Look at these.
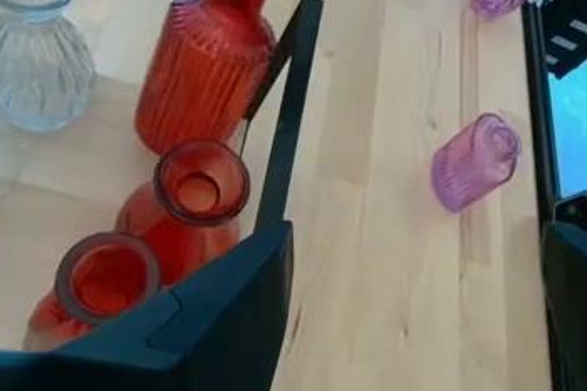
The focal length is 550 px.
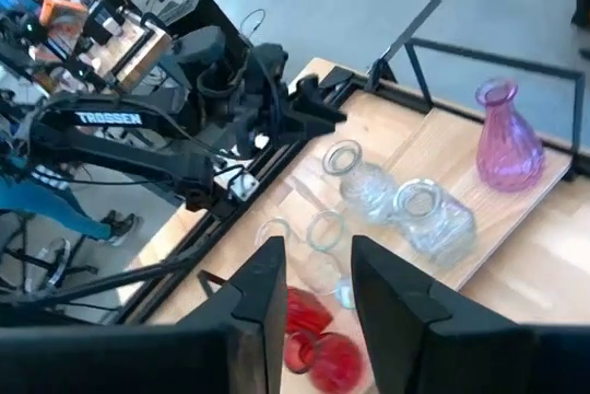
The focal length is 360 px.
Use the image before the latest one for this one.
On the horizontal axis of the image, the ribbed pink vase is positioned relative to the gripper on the right.
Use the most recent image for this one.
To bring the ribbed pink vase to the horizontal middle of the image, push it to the left.
